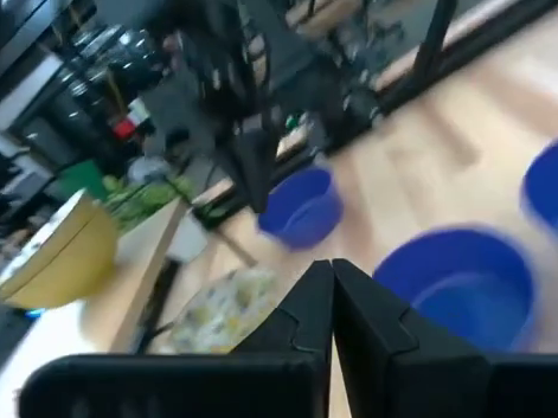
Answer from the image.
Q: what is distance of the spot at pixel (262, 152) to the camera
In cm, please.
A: Around 33 centimeters.
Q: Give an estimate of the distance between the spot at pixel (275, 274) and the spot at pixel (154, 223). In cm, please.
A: Around 16 centimeters.
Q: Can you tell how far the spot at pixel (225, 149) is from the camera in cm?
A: Around 32 centimeters.
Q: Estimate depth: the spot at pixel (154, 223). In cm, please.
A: Around 44 centimeters.
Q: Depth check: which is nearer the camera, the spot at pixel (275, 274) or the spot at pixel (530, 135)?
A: The spot at pixel (530, 135).
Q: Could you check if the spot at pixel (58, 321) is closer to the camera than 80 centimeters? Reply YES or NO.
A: YES.
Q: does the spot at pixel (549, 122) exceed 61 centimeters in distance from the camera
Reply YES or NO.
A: NO.
